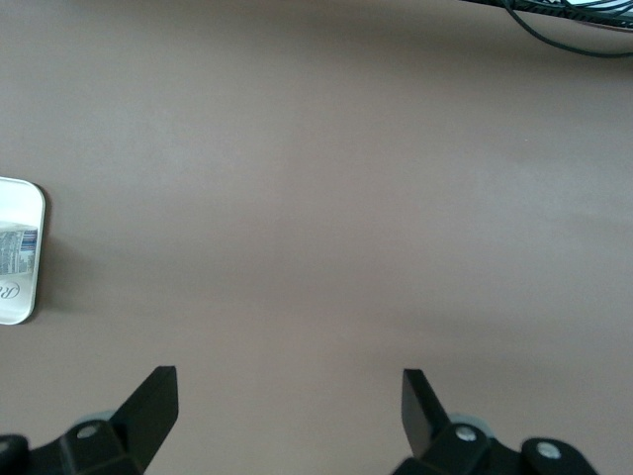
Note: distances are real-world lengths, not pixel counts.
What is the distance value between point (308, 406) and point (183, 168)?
418 mm

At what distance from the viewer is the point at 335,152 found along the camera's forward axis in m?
0.58

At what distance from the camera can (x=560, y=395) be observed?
611 millimetres

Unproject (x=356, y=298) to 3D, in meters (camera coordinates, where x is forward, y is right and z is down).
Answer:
(0.596, 0.058, 0.092)

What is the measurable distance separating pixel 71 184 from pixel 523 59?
71.2 centimetres

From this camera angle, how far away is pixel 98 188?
0.58 metres

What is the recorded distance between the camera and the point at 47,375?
599 mm

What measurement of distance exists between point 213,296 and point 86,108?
1.119 ft

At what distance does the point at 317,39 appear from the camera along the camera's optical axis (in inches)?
22.34

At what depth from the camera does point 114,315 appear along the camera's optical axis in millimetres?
593

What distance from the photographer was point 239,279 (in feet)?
1.94

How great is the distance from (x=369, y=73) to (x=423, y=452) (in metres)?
0.56

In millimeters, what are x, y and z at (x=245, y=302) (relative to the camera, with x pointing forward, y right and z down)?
(594, -114, 98)

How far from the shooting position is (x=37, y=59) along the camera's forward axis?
56.4 centimetres

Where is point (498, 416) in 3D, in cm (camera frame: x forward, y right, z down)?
(61.2, 29.0, 28.5)

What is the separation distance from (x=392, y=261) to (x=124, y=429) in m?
0.51

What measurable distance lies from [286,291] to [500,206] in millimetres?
357

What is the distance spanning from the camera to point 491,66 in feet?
1.88
